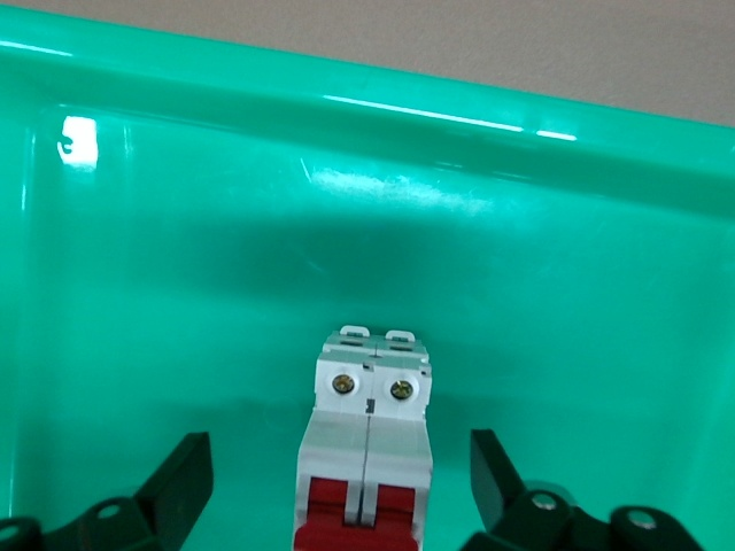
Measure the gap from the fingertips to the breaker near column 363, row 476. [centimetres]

about 4.7 cm

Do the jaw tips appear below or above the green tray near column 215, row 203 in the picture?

below

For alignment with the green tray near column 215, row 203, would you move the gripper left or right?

left

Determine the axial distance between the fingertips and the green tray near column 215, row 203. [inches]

about 0.8 in

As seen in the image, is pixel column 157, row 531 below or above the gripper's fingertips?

below

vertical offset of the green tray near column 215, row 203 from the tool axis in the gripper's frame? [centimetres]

up by 8.7 cm

